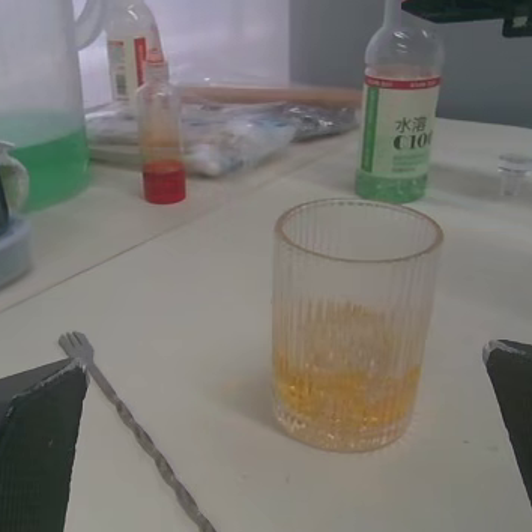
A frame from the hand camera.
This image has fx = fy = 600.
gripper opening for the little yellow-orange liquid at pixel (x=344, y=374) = 2.5 in.
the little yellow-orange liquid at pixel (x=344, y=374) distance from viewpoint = 9.7 in.
